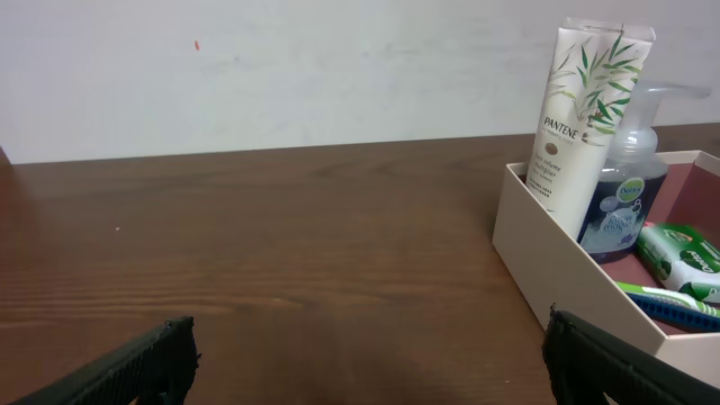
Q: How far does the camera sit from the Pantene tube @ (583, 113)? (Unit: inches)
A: The Pantene tube @ (583, 113) sits about 9.7in away.
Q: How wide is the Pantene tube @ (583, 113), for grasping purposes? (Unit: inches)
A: I'd put it at 2.1in.
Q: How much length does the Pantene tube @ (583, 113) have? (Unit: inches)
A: around 5.1in
